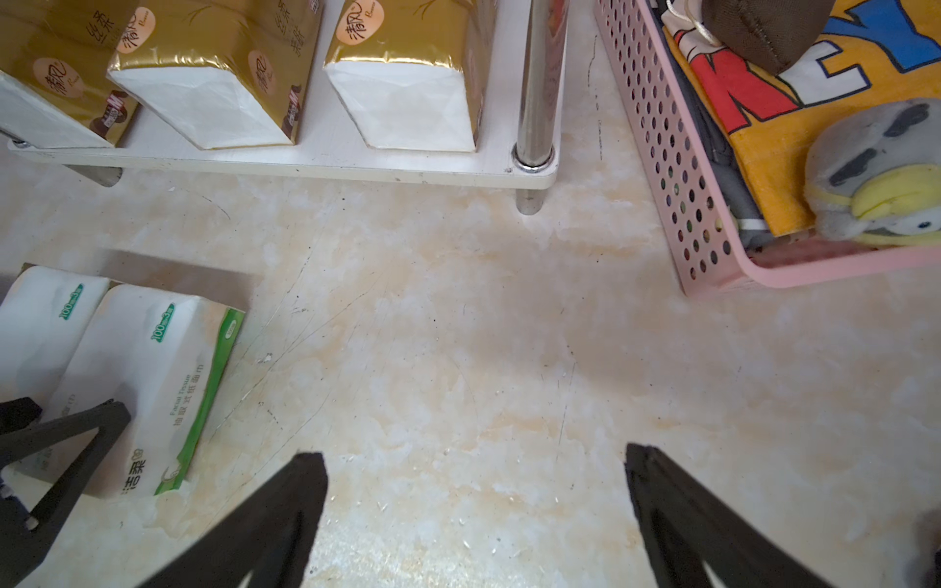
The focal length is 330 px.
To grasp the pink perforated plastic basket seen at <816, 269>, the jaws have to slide right.
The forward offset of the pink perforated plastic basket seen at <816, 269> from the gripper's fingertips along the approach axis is 109 mm.
